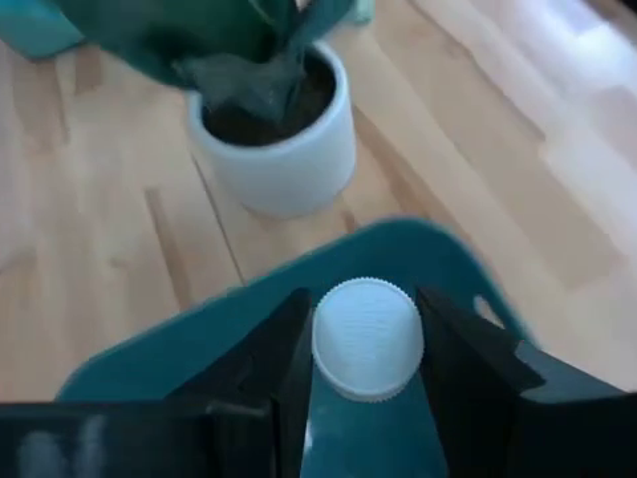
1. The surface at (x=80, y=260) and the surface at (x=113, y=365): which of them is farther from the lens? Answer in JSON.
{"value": "surface at (x=80, y=260)"}
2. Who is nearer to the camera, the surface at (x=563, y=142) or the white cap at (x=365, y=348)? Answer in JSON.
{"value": "white cap at (x=365, y=348)"}
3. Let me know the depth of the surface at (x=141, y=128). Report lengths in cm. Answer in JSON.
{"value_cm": 35.4}
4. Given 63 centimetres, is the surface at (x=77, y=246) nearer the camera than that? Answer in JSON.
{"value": true}
